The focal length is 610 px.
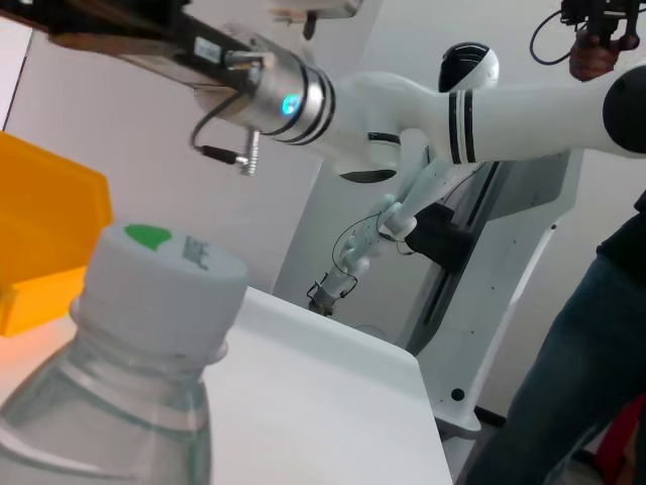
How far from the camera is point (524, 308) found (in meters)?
2.817

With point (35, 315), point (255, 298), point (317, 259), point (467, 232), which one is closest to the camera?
point (35, 315)

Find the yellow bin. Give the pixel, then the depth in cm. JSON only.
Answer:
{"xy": [40, 226], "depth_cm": 48.7}

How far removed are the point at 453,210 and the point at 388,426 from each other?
5.362ft

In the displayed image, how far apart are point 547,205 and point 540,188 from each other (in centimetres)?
5.8

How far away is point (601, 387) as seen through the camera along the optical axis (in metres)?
1.217

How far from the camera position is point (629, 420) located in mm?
2874

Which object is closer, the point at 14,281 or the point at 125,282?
the point at 125,282

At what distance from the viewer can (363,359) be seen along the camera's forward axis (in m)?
0.682

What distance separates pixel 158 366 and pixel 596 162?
9.413ft

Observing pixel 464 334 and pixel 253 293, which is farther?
pixel 464 334

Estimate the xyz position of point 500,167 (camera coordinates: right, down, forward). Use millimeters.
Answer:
(593, -252, 1994)

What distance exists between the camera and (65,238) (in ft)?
1.589

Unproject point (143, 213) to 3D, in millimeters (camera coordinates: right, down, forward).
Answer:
(-234, -43, 839)

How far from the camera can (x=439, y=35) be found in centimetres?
248.6

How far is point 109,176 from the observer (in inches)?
32.78

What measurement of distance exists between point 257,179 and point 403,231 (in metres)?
1.166

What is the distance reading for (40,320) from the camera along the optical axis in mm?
410
